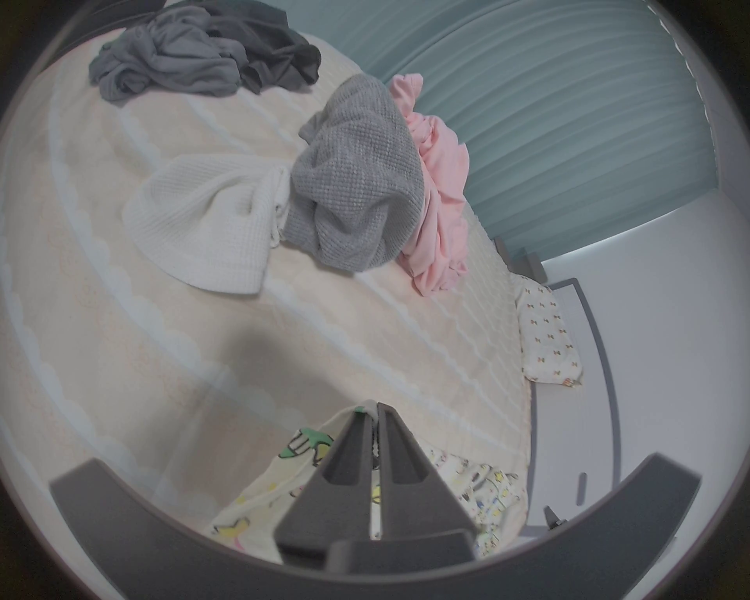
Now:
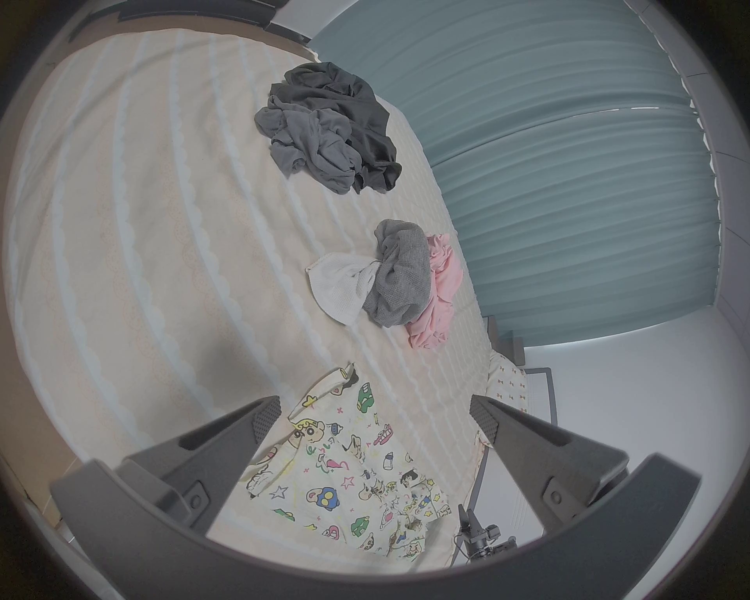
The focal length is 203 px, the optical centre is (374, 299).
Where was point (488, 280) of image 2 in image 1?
[484, 197]
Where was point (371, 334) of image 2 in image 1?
[333, 296]
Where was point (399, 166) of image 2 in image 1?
[314, 51]
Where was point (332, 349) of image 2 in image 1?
[234, 359]
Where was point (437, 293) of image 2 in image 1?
[436, 185]
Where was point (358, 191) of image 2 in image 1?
[256, 92]
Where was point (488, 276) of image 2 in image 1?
[483, 192]
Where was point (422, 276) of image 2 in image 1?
[393, 133]
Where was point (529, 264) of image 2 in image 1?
[524, 167]
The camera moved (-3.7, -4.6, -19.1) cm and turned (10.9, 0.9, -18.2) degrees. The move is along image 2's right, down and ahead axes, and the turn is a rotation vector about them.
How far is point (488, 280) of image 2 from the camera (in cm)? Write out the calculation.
In image 1: (484, 197)
Lens distortion: too large to triangulate
Depth ≈ 146.0 cm
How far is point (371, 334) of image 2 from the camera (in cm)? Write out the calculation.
In image 1: (333, 296)
Lens distortion: small
Corrected for the turn = (333, 296) rotated by (-10.9, -0.9, 18.2) degrees = (326, 321)
Parallax in x = 326 - 371 = -45 px
Pixels from centre = 326 - 374 = -48 px
Depth = (focal length · move right - pixels from centre · move ahead) / parallax = (203 · (-3.7) - (-48) · (-19.1)) / (-45) = (-751.1 - 916.8) / (-45) = -1667.9 / (-45) = 37.1 cm
